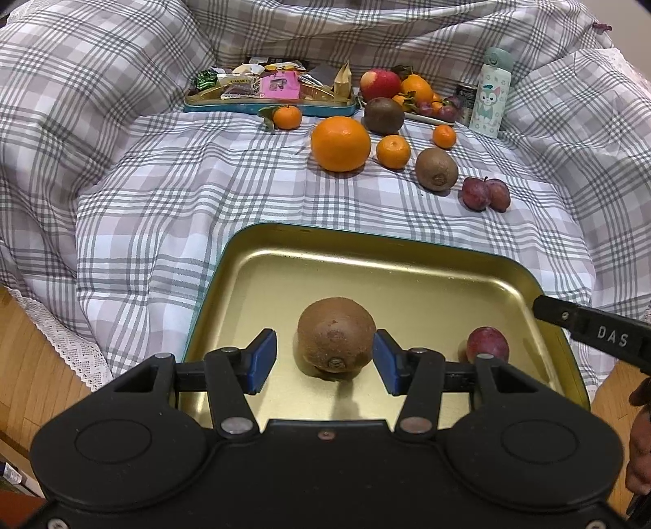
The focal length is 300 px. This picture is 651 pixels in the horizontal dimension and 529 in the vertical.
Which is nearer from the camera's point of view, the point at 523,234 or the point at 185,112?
the point at 523,234

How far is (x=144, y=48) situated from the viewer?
33.3 centimetres

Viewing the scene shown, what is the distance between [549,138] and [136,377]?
2.107 feet

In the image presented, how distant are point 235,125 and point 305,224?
25.2 cm

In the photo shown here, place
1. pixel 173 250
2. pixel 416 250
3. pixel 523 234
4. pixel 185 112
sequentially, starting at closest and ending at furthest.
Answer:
pixel 173 250 → pixel 416 250 → pixel 523 234 → pixel 185 112

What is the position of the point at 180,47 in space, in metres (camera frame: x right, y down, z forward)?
(-0.286, -0.424, 0.425)

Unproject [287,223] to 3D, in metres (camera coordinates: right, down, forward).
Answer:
(-0.036, -0.038, 0.272)

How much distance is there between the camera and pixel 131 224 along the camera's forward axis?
10.84 inches

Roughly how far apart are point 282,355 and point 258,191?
0.186 m

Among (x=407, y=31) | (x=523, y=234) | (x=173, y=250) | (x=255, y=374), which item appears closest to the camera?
(x=255, y=374)

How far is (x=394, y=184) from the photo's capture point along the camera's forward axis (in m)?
0.354

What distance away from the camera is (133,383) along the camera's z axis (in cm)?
7.3

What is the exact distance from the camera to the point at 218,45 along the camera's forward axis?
19.78 inches

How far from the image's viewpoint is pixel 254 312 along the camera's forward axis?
0.243m

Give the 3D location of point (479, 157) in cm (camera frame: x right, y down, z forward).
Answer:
(25.9, -18.4, 44.8)

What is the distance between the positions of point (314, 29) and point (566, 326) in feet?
2.004

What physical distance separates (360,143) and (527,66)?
48.4 centimetres

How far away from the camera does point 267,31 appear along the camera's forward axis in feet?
1.539

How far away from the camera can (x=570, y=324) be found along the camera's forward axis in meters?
0.147

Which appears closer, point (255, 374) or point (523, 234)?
point (255, 374)

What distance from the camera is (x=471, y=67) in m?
0.499

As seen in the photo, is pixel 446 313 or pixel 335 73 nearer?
pixel 446 313

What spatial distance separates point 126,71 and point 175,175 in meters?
0.216
